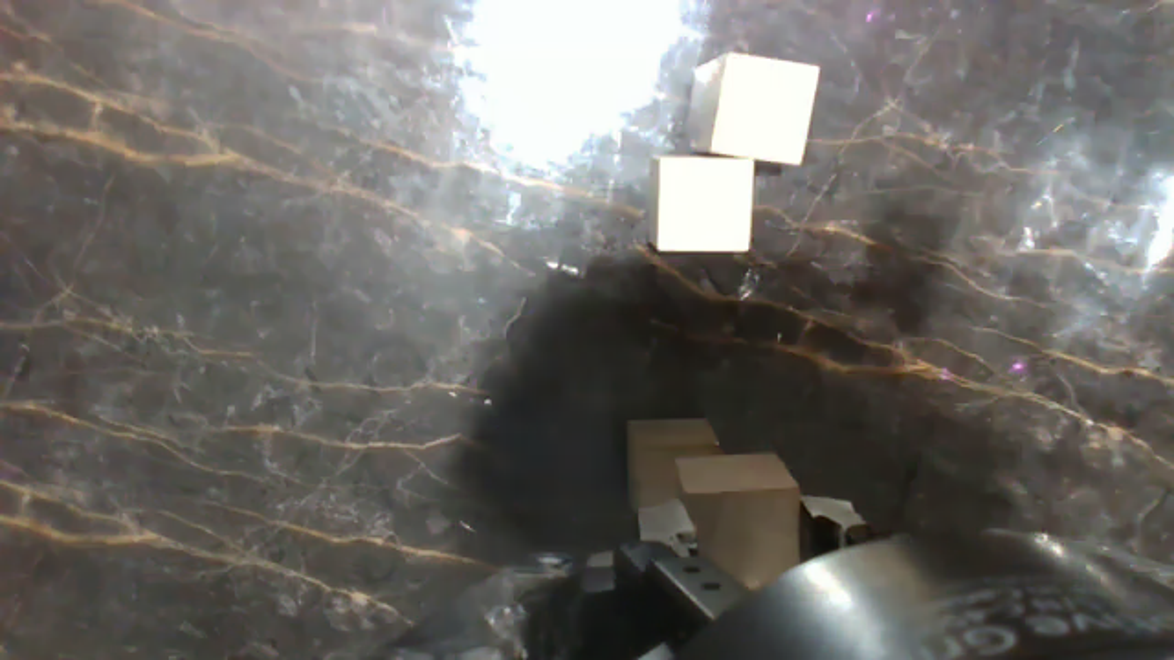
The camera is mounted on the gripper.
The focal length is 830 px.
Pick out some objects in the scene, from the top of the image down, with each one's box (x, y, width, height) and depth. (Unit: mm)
1. white cube: [688, 53, 132, 112], 250 mm
2. white cube: [651, 156, 103, 97], 255 mm

